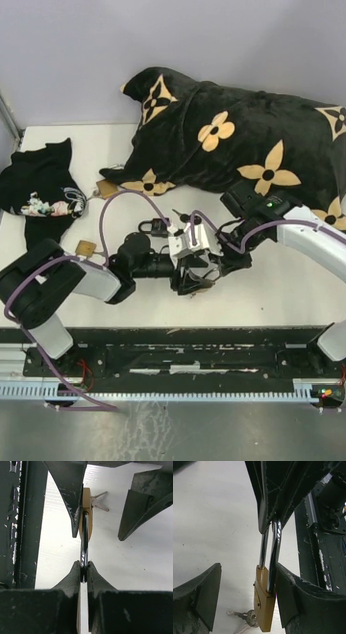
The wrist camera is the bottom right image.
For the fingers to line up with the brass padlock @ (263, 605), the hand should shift 1.5 centimeters right.
